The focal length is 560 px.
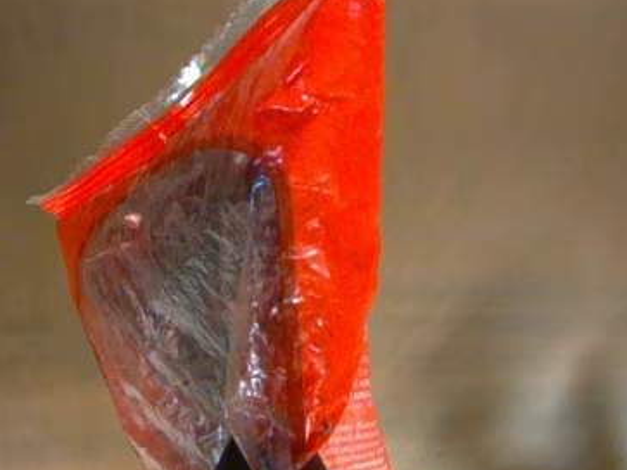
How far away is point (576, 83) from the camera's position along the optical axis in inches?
18.01

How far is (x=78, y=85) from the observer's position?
392 millimetres

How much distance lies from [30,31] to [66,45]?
27 mm

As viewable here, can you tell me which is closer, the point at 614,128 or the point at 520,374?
the point at 520,374

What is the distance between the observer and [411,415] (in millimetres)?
403

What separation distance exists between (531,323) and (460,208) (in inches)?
3.97

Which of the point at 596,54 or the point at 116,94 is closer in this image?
the point at 116,94

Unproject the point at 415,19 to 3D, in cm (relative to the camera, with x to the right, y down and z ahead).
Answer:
(7.7, -16.5, 44.1)

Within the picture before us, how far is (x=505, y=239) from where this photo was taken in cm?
43.1

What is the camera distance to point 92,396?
368mm

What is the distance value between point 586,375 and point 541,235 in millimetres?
109

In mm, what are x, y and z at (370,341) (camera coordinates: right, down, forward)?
(40, 76, 405)

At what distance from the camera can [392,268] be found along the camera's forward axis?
41.4 centimetres

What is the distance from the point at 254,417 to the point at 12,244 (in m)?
0.346

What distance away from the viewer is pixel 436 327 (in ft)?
1.358

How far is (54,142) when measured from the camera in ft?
1.260

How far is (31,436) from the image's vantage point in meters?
0.358

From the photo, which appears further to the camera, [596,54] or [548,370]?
[596,54]

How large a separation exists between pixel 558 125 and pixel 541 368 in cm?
18.8

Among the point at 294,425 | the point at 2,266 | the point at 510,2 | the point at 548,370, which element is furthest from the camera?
the point at 510,2

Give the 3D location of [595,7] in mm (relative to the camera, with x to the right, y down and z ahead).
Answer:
(225, -182, 469)

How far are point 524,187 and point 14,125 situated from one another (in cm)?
37.7

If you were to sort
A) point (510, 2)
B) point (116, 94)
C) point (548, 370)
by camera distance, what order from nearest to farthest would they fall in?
point (116, 94)
point (548, 370)
point (510, 2)
